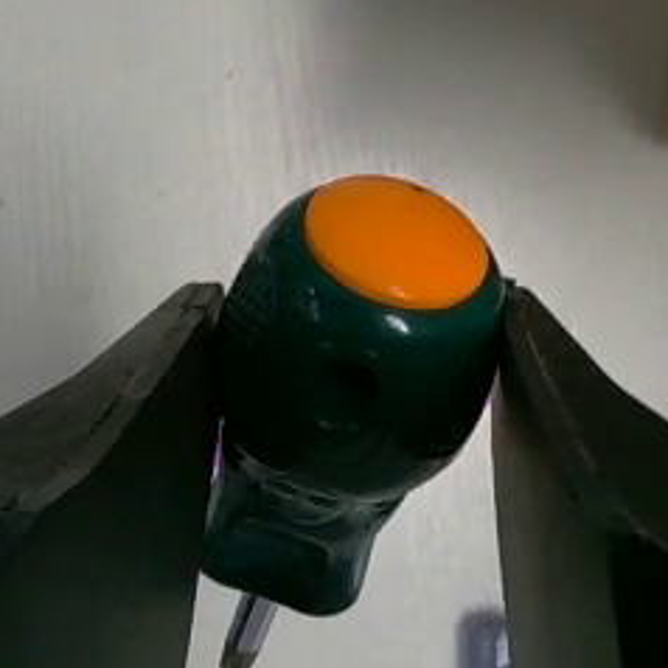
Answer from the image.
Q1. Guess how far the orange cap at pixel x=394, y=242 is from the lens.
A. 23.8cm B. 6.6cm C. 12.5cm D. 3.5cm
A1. C. 12.5cm

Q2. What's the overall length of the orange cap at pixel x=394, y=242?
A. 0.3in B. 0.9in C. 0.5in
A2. B. 0.9in

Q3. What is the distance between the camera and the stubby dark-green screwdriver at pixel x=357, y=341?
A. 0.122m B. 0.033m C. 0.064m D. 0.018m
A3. A. 0.122m

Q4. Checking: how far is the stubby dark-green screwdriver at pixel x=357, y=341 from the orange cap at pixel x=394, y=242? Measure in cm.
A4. 1.2cm

